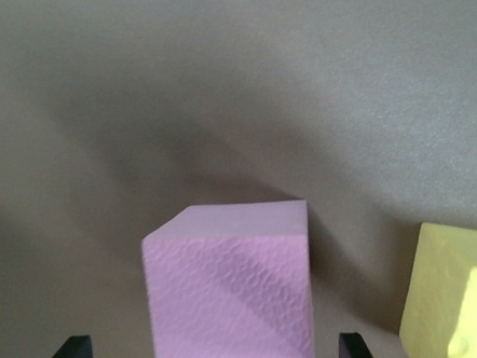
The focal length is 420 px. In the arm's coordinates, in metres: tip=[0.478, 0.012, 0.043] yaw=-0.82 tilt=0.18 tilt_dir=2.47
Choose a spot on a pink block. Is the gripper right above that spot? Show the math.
Pink block: at (232, 299)
Where the gripper would land: (216, 339)
Offset right in the picture: about 0.010 m
Offset up in the picture: about 0.024 m
Picture right, in the arm's axes = (cos(yaw), sin(yaw)) = (cos(-0.82), sin(-0.82)) = (0.682, -0.731)
Picture up, in the arm's axes = (-sin(yaw), cos(yaw)) = (0.731, 0.682)
Move = offset right * picture right + offset up * picture up = 0.010 * (0.682, -0.731) + 0.024 * (0.731, 0.682) = (0.024, 0.009) m
Target = tip + move = (0.478, 0.012) + (0.024, 0.009) = (0.502, 0.021) m
Distance to move = sqrt(0.024^2 + 0.009^2) = 0.026 m
Lined up (within 0.02 m)? 0.026 >= 0.02, so no
